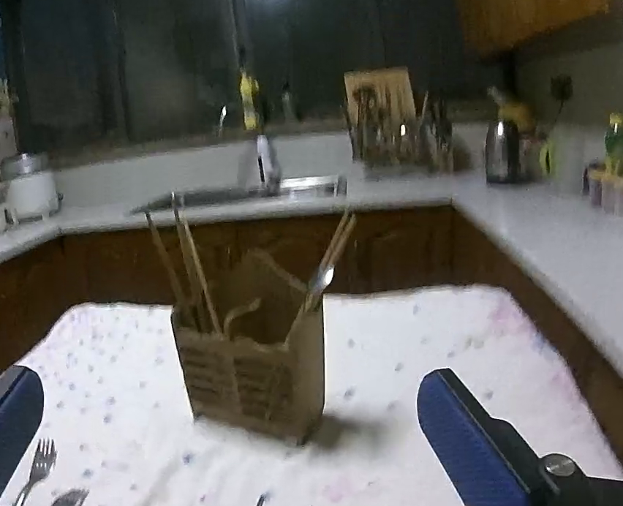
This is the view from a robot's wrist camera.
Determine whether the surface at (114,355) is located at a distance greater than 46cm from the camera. yes
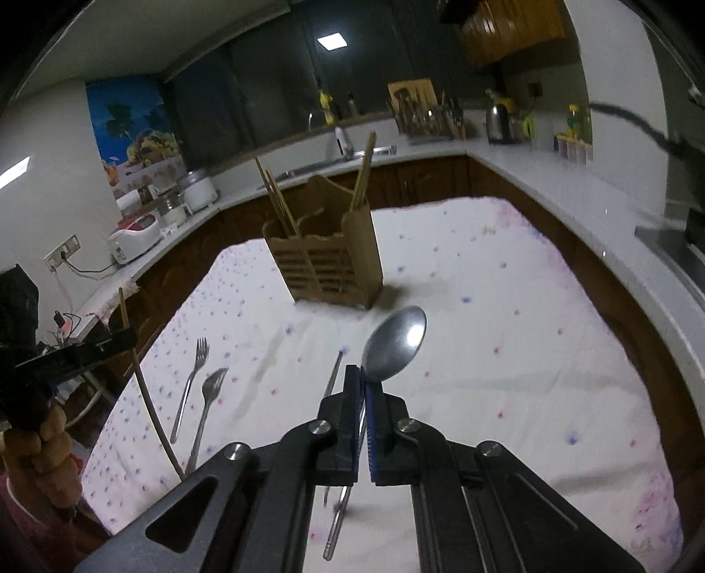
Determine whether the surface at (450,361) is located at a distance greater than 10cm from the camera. yes
